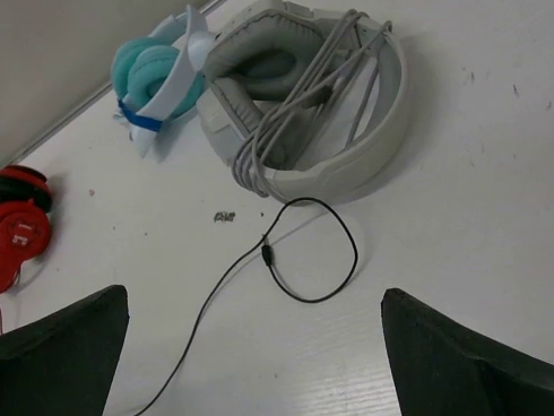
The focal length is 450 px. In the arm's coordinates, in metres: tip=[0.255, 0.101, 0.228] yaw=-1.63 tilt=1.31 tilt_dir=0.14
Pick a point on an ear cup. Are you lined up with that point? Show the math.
Ear cup: at (268, 52)
Where the gripper would land if it went straight down: (443, 360)
Offset right in the image ≈ -0.097 m
Offset up in the image ≈ 0.274 m
Image right, in the arm's axes = (cos(yaw), sin(yaw)) = (cos(-1.63), sin(-1.63)) = (-0.059, -0.998)
Image up, in the arm's axes = (-sin(yaw), cos(yaw)) = (0.998, -0.059)
Move = offset right × image right + offset up × image up = -0.097 × (-0.059, -0.998) + 0.274 × (0.998, -0.059) = (0.279, 0.081) m
New position = tip + move = (0.255, 0.101) + (0.279, 0.081) = (0.534, 0.182) m
Distance to move = √(0.279² + 0.081²) = 0.291 m
Lined up (within 0.02 m)? 0.291 ≥ 0.02, so no
